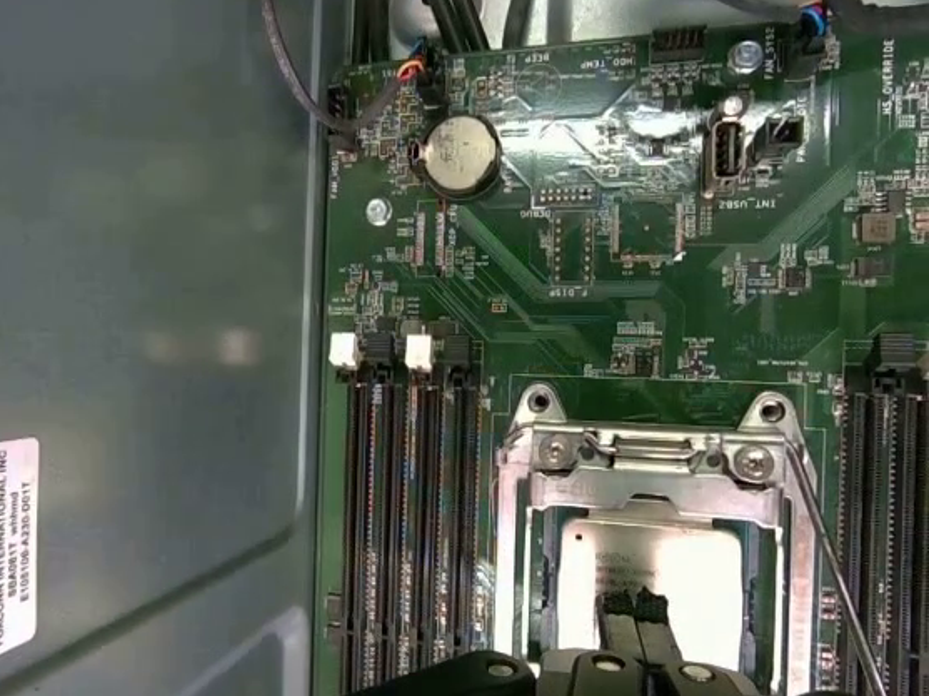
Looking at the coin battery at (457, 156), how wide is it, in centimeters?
2.1 centimeters
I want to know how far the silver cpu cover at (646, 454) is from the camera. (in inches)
6.2 inches
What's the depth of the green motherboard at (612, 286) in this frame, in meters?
0.165 meters
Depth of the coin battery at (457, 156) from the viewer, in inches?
6.8 inches
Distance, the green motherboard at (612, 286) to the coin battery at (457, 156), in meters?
0.052 meters
